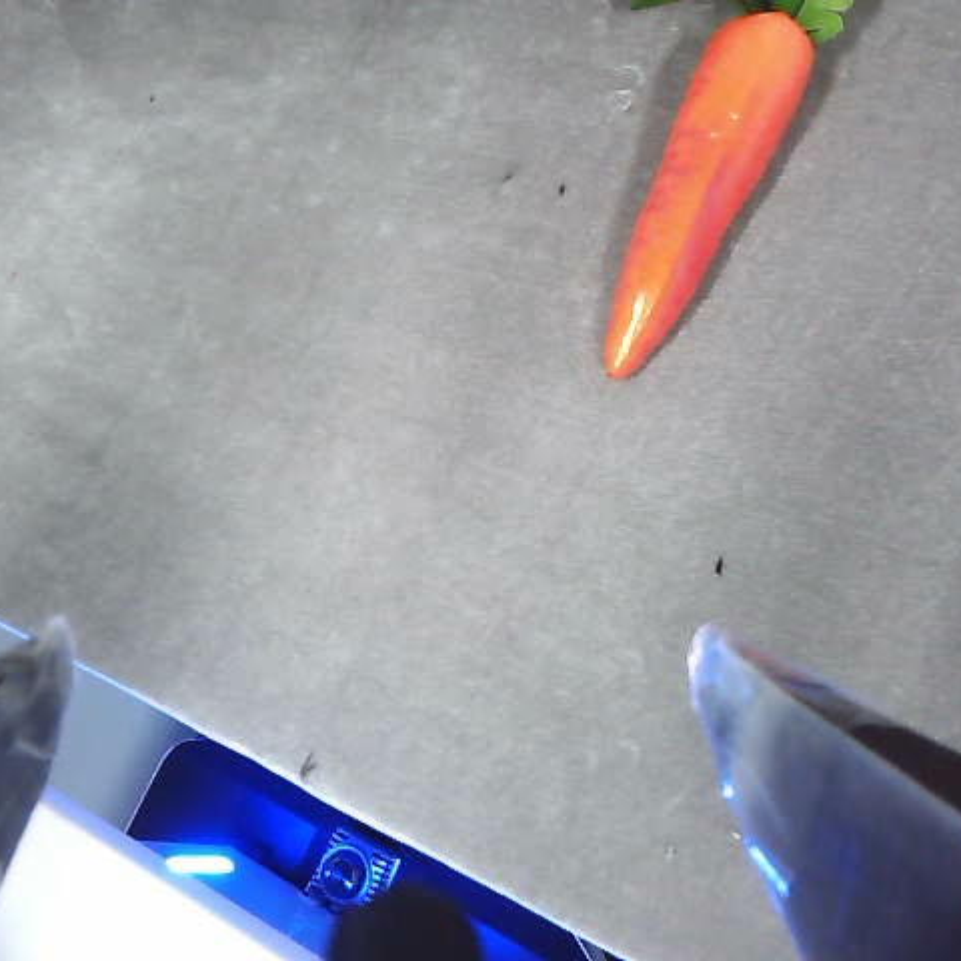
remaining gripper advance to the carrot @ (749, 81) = 9.2 inches.
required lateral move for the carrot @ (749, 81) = Right.
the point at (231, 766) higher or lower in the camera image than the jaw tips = Lower.
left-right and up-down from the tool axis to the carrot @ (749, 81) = 5.0 inches to the right, 3.4 inches up.
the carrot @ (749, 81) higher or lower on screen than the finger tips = Higher.
